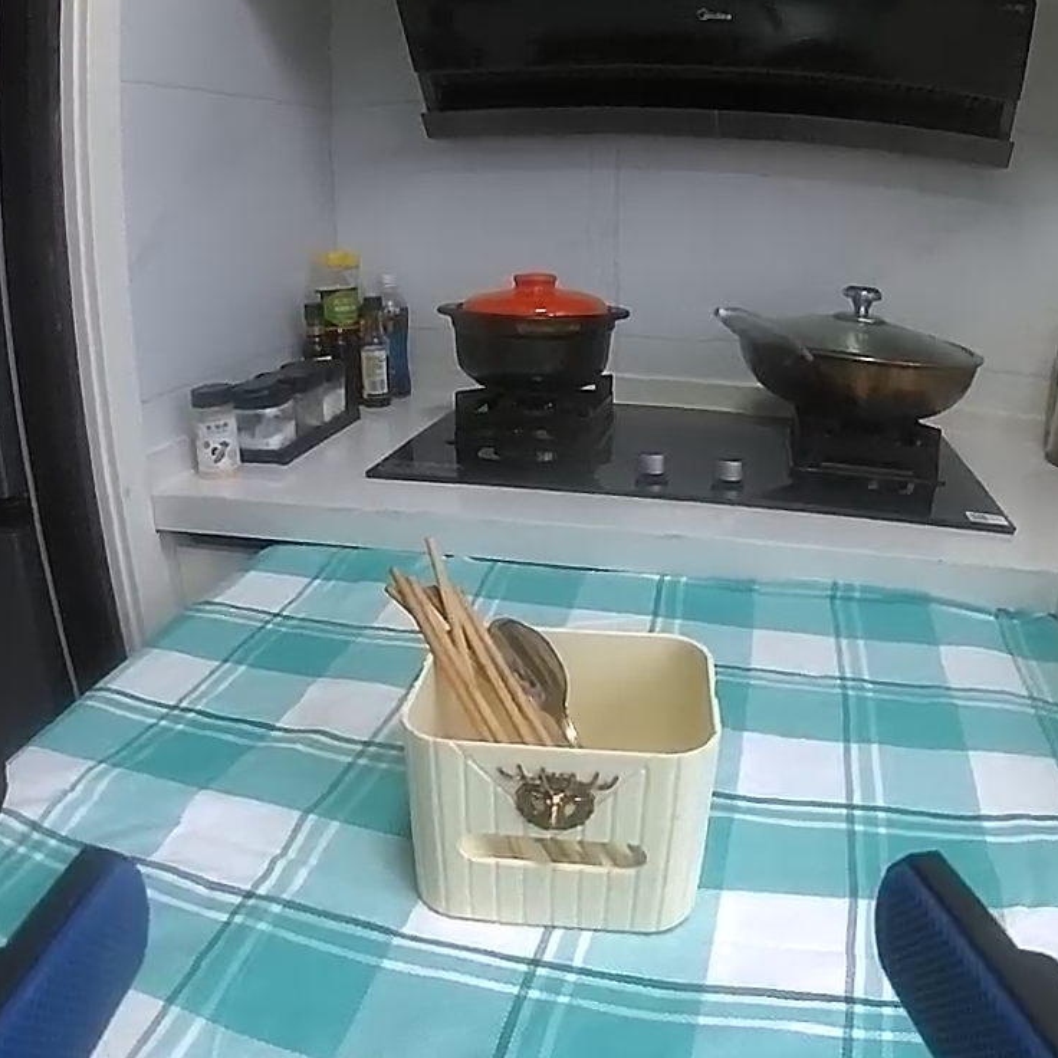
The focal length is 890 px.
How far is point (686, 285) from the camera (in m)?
1.297
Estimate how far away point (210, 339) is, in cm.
107.9
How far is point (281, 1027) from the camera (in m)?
0.399
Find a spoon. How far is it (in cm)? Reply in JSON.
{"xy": [535, 659], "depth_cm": 52.0}
